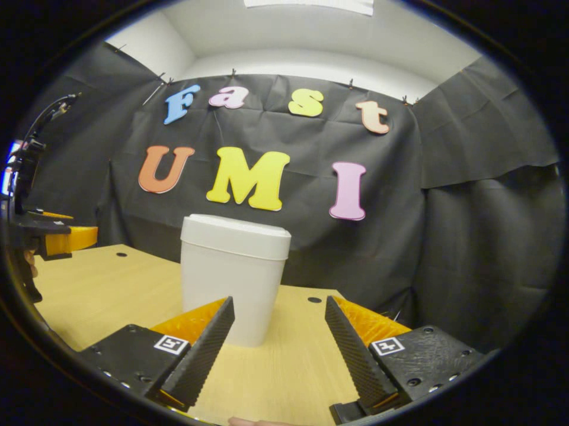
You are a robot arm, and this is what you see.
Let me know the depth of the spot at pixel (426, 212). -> Roughly 729 mm.
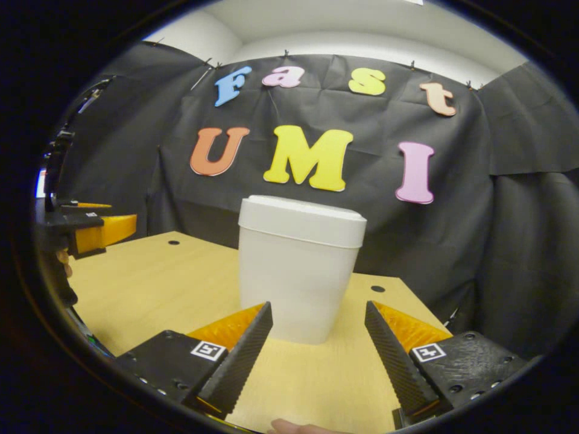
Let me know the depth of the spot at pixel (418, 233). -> Roughly 657 mm.
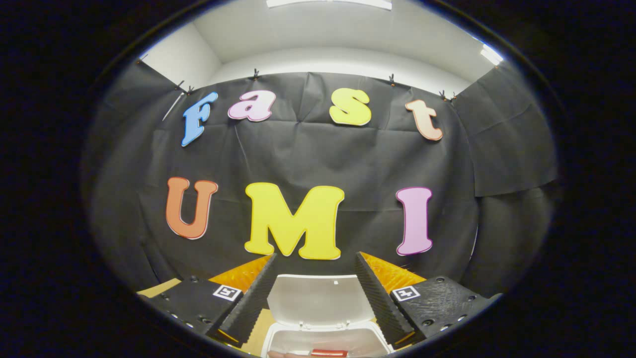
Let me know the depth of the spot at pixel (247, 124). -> Roughly 589 mm.
